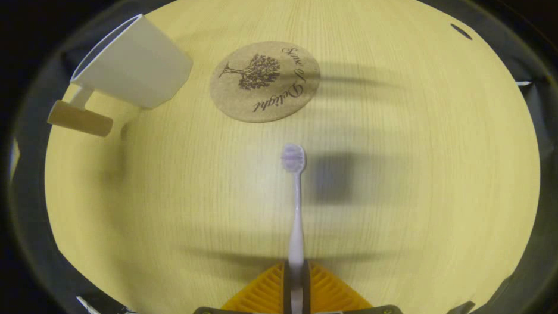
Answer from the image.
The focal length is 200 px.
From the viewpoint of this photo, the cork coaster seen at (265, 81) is 0.144 metres away.
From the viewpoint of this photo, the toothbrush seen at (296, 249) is 0.121 metres away.
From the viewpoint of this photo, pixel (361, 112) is 0.136 metres away.
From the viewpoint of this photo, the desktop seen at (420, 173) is 0.123 metres away.
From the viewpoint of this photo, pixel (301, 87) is 0.141 metres away.
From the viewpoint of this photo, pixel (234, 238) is 0.133 metres away.
